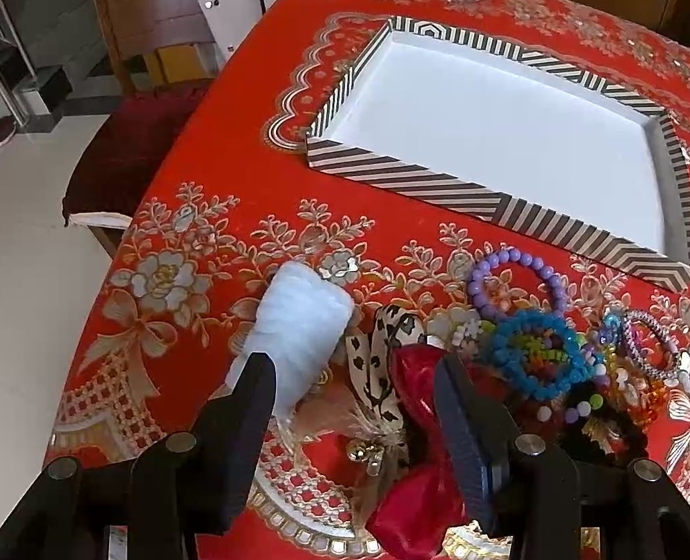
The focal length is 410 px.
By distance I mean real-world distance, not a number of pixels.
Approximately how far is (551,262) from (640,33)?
62.4 centimetres

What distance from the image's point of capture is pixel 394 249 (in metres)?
0.282

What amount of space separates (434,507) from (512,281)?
16.4 cm

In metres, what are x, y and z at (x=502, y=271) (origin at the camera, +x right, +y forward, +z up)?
(0.109, 0.274, 0.006)

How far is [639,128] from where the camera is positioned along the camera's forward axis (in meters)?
0.355

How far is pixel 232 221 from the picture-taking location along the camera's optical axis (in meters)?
0.295

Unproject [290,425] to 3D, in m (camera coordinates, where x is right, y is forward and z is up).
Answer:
(-0.032, 0.226, -0.084)

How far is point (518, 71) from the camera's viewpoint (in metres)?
0.380

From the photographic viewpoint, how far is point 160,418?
0.743 ft

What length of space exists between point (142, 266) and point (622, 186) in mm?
414

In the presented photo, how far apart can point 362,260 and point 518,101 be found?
0.812 feet

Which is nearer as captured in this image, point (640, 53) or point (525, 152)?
point (525, 152)

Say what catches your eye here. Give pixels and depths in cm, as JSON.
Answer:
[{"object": "tabletop", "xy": [578, 29], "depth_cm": 47.4}, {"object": "jewelry", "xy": [531, 346], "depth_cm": 23.3}]

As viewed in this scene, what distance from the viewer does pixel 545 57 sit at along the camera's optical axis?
35.4 cm

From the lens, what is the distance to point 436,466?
0.177 meters

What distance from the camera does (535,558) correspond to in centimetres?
4.8

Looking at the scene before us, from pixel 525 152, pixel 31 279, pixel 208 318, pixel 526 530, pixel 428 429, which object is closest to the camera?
pixel 526 530

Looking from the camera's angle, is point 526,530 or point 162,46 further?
point 162,46
